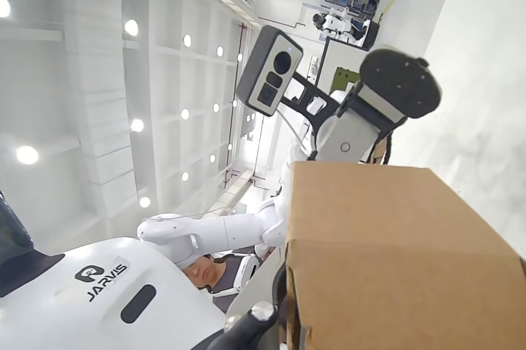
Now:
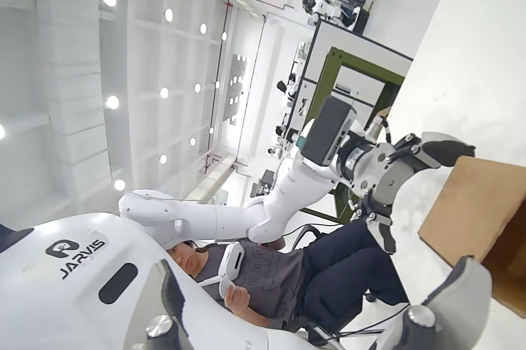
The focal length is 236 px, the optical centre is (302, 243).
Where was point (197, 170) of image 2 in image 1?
[217, 185]
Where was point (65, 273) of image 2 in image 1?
[91, 296]
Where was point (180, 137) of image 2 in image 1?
[201, 155]
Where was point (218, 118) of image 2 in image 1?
[236, 135]
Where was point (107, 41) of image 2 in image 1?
[131, 68]
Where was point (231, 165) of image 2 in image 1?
[249, 179]
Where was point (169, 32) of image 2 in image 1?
[188, 57]
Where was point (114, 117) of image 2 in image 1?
[139, 139]
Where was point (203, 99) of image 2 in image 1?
[221, 118]
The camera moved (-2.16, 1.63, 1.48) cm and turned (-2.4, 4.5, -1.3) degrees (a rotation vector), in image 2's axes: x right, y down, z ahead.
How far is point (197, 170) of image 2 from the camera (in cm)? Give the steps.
In image 1: (217, 185)
Lens distortion: small
Without the rotation = (217, 185) rotated by (2.4, -4.5, 1.3) degrees = (196, 170)
Parallax in x = 196 − 197 = -1 px, too small to triangulate
Depth ≈ 640.7 cm
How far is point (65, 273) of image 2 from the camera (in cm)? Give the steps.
In image 1: (91, 296)
Lens distortion: too large to triangulate
Depth ≈ 26.5 cm
